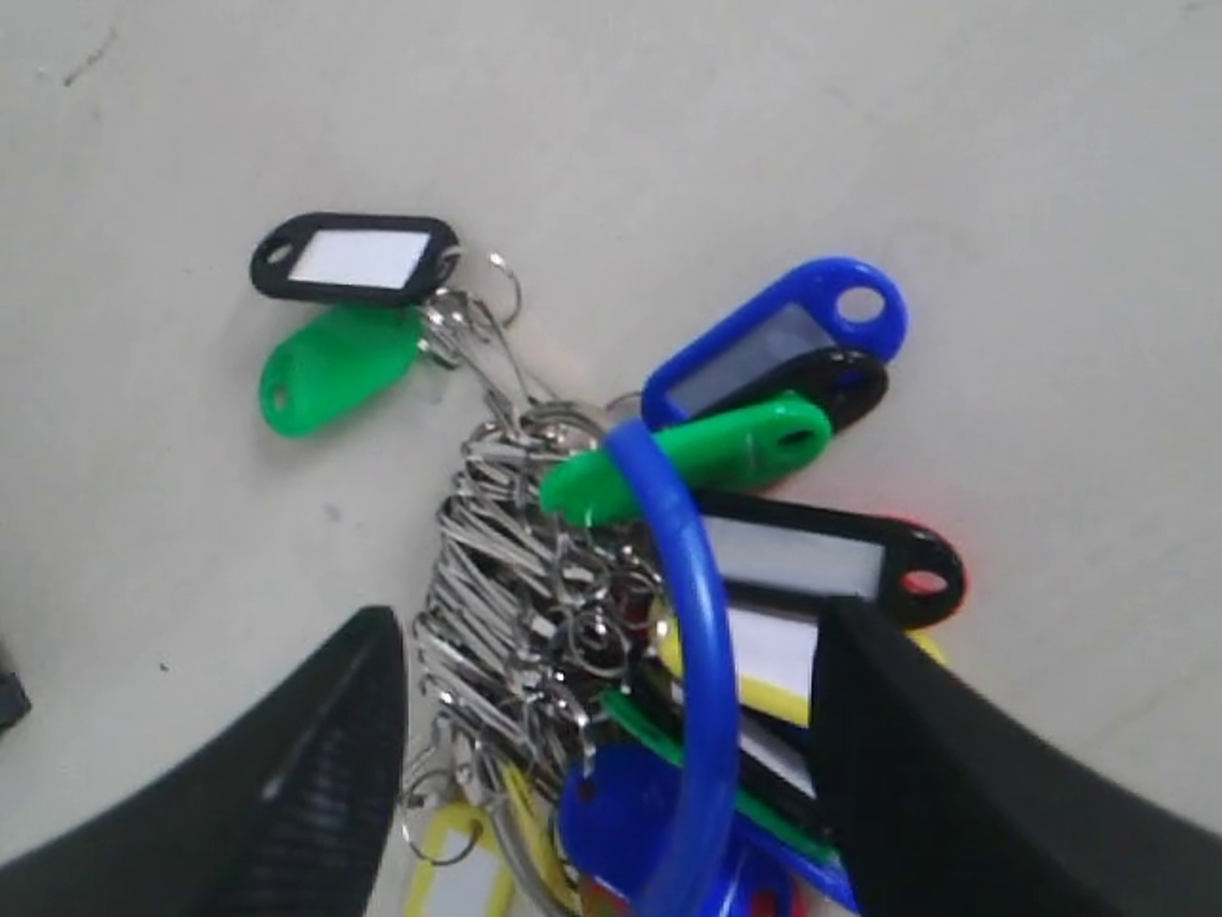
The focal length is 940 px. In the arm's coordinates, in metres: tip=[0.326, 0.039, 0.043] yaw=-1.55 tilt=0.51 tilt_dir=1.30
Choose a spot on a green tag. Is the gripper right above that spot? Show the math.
Green tag: at (354, 352)
Spot straight below the gripper: (715, 570)
Error right in the image ≈ -0.084 m
Error up in the image ≈ 0.028 m
Image right, in the arm's axes = (cos(yaw), sin(yaw)) = (cos(-1.55), sin(-1.55)) = (0.021, -1.000)
Image up, in the arm's axes = (-sin(yaw), cos(yaw)) = (1.000, 0.021)
Move = error right × image right + error up × image up = -0.084 × (0.021, -1.000) + 0.028 × (1.000, 0.021) = (0.026, 0.085) m
Goal = tip + move = (0.326, 0.039) + (0.026, 0.085) = (0.352, 0.124) m
Distance to move = √(0.026² + 0.085²) = 0.089 m
Lined up (within 0.02 m)? 0.089 ≥ 0.02, so no
